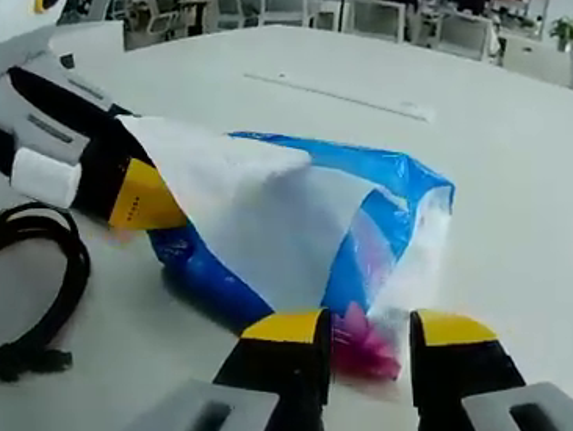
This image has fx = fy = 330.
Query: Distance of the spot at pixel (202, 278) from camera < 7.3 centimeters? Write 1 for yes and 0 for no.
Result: 0
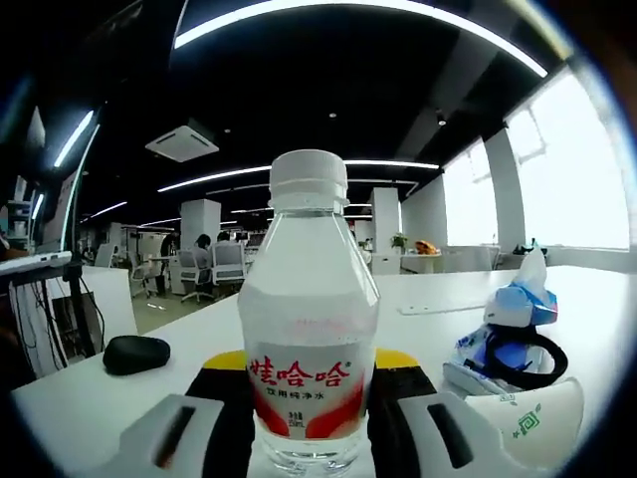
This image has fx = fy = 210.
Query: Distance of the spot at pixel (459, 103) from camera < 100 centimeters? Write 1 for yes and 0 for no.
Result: 0
